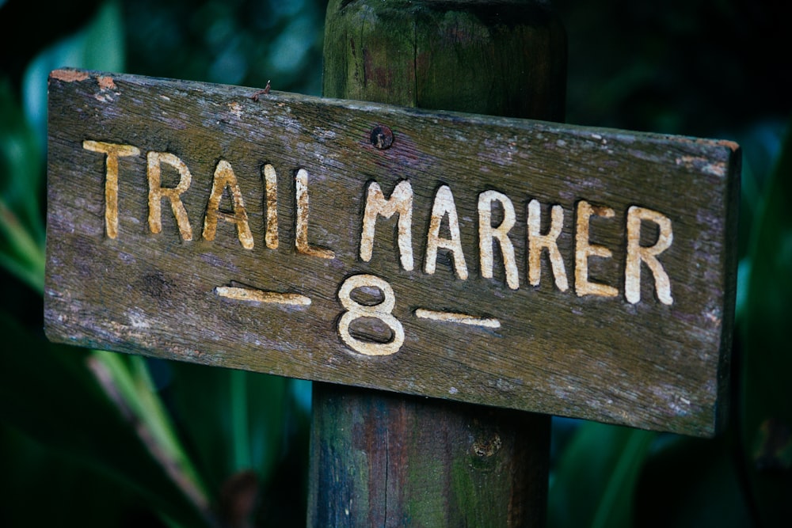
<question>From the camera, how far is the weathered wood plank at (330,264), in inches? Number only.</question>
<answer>27.5</answer>
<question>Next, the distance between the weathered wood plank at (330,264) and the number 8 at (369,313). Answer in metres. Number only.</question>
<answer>0.036</answer>
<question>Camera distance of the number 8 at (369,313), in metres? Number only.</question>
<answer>0.696</answer>
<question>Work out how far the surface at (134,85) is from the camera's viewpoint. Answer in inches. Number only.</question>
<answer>28.1</answer>
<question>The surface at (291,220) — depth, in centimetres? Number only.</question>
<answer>69.9</answer>
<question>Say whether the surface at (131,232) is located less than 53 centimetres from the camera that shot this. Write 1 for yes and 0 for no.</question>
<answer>0</answer>
